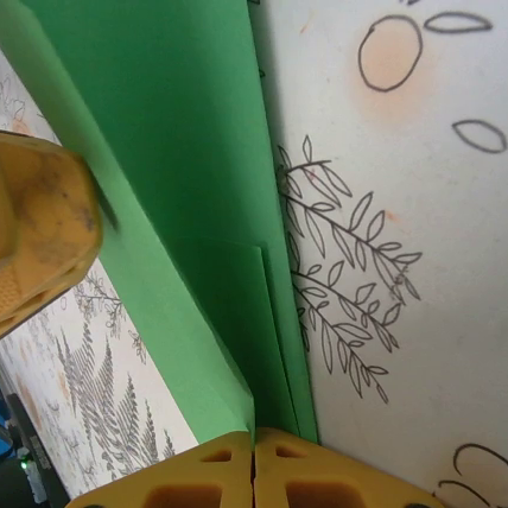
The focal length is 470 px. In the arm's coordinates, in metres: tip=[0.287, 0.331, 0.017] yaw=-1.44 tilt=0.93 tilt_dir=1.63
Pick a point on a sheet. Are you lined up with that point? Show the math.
Sheet: at (181, 178)
Spot straight below the gripper: (273, 444)
Error right in the image ≈ -0.018 m
Error up in the image ≈ 0.052 m
Image right, in the arm's axes = (cos(yaw), sin(yaw)) = (cos(-1.44), sin(-1.44)) = (0.130, -0.991)
Image up, in the arm's axes = (-sin(yaw), cos(yaw)) = (0.991, 0.130)
Move = error right * image right + error up * image up = -0.018 * (0.130, -0.991) + 0.052 * (0.991, 0.130) = (0.049, 0.025) m
Target = tip + move = (0.287, 0.331) + (0.049, 0.025) = (0.336, 0.356) m
Length of the move = sqrt(0.049^2 + 0.025^2) = 0.055 m
Lined up (within 0.02 m)? 0.055 >= 0.02, so no
